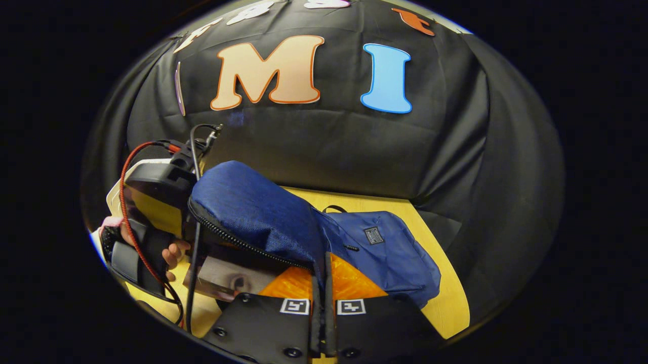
Q: Find the depth of the point at (x=302, y=126). Give it in inches.
A: Approximately 18.2 inches.
Q: Which is the more faraway one, the point at (x=251, y=232) or the point at (x=353, y=243)?
A: The point at (x=353, y=243), I'd say.
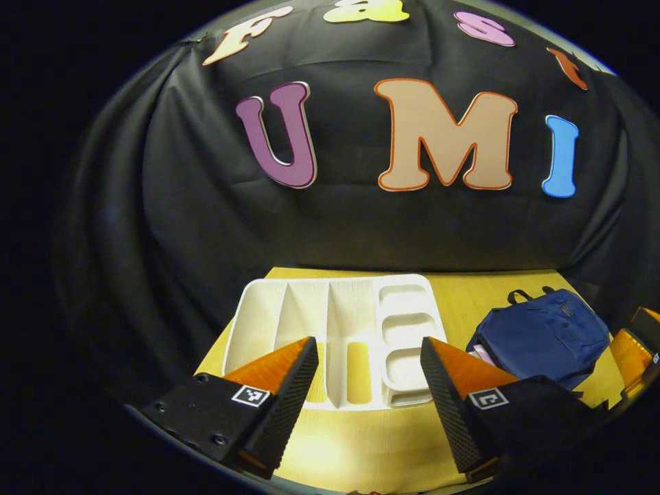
Q: Find the depth of the point at (x=304, y=170). Give it in inches.
A: Approximately 17.7 inches.
Q: Which is the more faraway one, the point at (x=469, y=132) or the point at (x=238, y=386)?
A: The point at (x=469, y=132), I'd say.
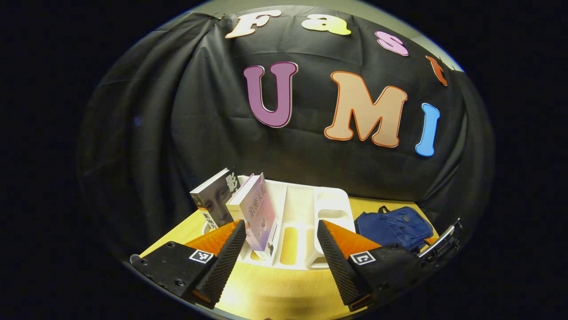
Q: Find the depth of the point at (x=287, y=181). Give it in inches.
A: Approximately 27.6 inches.
Q: Which is the more faraway one, the point at (x=297, y=156) or the point at (x=244, y=191)?
A: The point at (x=297, y=156), I'd say.
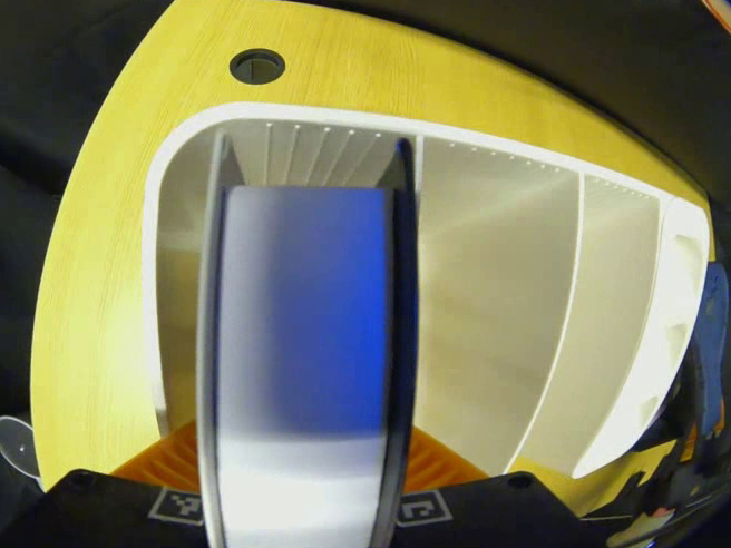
Q: Find the depth of the point at (x=319, y=324). Give it in inches.
A: Approximately 2.6 inches.
Q: Which is the more faraway one, the point at (x=508, y=256) or the point at (x=399, y=55)?
A: The point at (x=399, y=55), I'd say.
